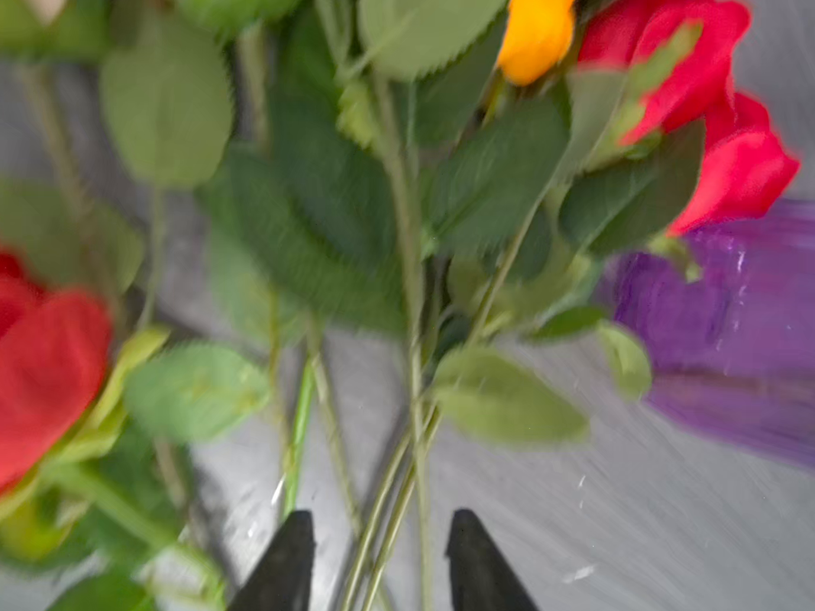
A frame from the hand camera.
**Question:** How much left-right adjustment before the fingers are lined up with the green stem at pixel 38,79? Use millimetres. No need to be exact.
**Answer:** left: 93 mm

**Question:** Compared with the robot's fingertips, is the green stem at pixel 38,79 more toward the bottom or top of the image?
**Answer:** top

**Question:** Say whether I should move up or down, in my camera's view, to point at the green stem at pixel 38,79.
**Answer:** up

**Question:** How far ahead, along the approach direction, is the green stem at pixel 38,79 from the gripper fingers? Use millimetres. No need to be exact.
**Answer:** 62 mm

